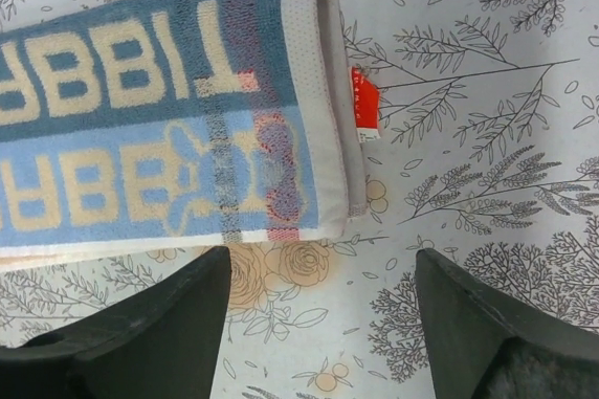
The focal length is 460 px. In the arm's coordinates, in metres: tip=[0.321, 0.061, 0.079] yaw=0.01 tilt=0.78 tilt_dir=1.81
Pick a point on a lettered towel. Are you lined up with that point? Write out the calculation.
Lettered towel: at (130, 127)
Where the gripper would land if lowered vertically: (356, 220)
Error right in the image ≈ -0.121 m
Error up in the image ≈ 0.046 m
Image right, in the arm's axes = (cos(yaw), sin(yaw)) = (cos(0.01), sin(0.01)) = (1.000, 0.010)
Image up, in the arm's axes = (-sin(yaw), cos(yaw)) = (-0.010, 1.000)
Move = error right × image right + error up × image up = -0.121 × (1.000, 0.010) + 0.046 × (-0.010, 1.000) = (-0.121, 0.045) m
New position = tip + move = (0.321, 0.061) + (-0.121, 0.045) = (0.200, 0.106) m
Length of the move = √((-0.121)² + 0.045²) = 0.129 m
Lined up (within 0.02 m)? 0.129 ≥ 0.02, so no
